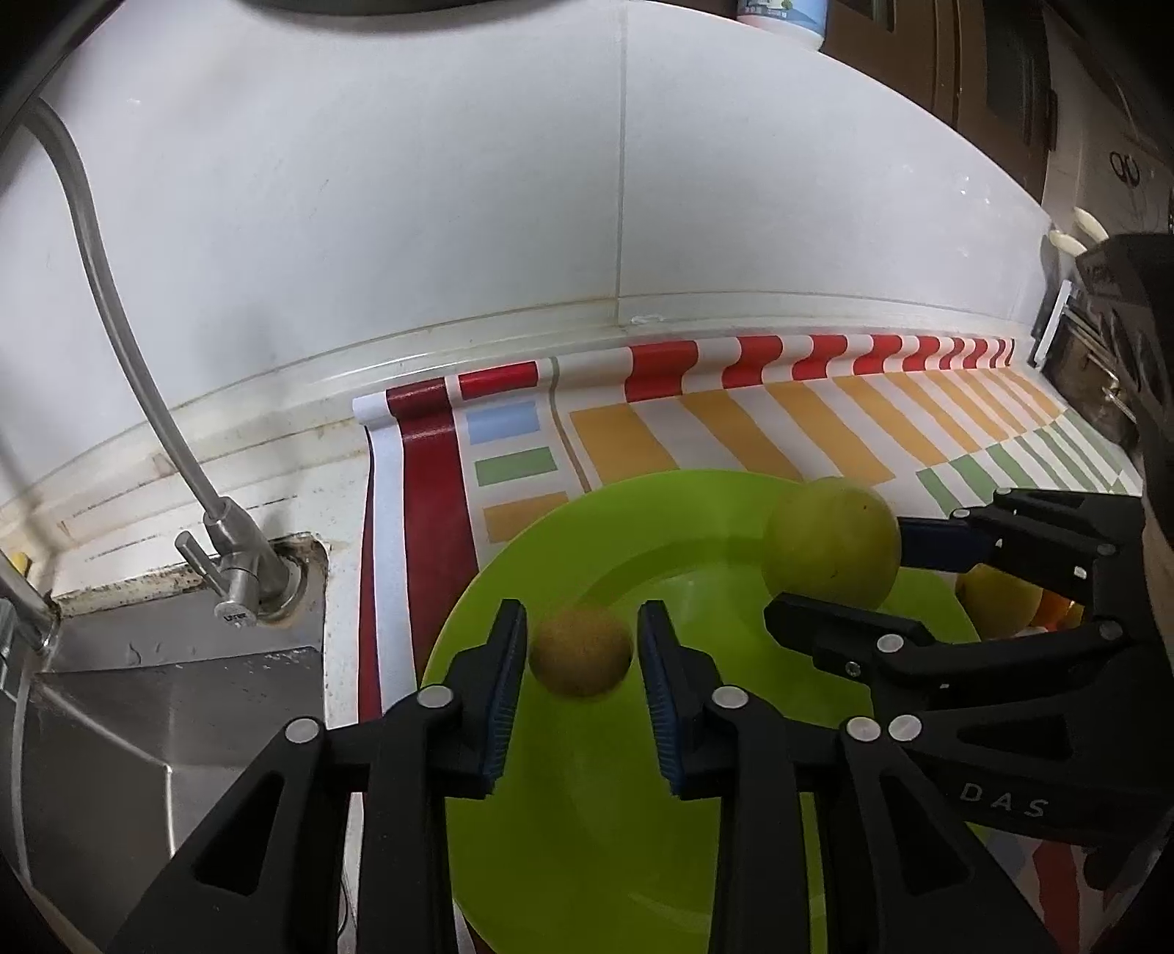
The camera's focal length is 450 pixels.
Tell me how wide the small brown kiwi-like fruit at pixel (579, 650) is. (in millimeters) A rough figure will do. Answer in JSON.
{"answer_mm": 26}
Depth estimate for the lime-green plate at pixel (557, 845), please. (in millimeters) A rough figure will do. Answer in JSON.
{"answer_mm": 104}
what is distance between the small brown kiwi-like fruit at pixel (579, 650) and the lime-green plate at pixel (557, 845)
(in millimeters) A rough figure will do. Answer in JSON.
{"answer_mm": 66}
